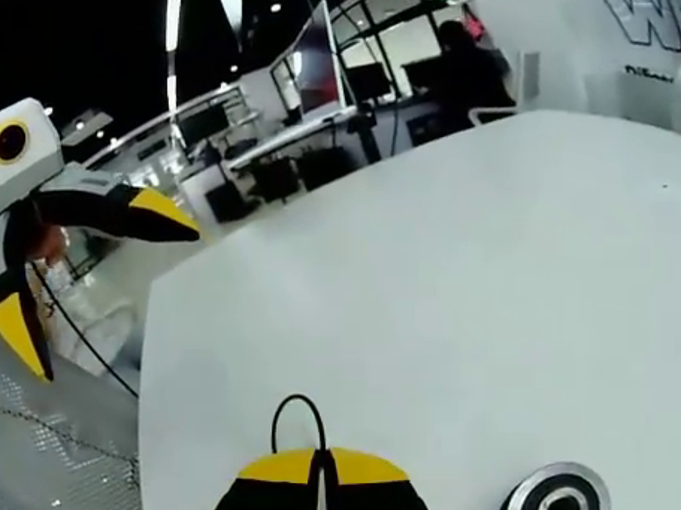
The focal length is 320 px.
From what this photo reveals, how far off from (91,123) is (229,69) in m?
2.111

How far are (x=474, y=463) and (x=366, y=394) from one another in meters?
0.068

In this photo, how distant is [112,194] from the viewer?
0.153 metres

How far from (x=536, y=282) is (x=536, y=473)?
0.139m

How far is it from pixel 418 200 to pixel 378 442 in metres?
0.296

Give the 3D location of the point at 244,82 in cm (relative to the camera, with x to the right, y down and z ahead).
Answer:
(-139.4, -265.6, 412.2)

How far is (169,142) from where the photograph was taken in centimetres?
387.7

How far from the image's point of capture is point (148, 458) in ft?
0.465

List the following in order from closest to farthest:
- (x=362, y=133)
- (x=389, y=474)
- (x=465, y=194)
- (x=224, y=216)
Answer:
(x=389, y=474)
(x=465, y=194)
(x=362, y=133)
(x=224, y=216)

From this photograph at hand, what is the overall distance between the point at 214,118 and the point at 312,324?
11.354ft

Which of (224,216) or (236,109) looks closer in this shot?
(224,216)

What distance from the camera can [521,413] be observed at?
0.371ft

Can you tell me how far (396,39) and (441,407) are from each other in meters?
4.104

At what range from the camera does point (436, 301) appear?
0.660ft

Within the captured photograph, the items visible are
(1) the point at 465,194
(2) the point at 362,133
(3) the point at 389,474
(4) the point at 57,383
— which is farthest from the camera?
(2) the point at 362,133

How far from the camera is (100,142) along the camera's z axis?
335.3cm

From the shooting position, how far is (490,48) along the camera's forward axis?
5.816ft

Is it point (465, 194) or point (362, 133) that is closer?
point (465, 194)

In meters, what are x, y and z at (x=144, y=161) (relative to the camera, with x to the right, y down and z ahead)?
(-2.764, -1.424, 3.765)

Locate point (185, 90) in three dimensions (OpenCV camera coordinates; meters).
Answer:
(-2.220, -2.532, 3.836)

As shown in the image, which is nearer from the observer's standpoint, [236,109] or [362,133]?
[362,133]

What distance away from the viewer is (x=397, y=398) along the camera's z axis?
145 mm

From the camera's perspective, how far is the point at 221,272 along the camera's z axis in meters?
0.363
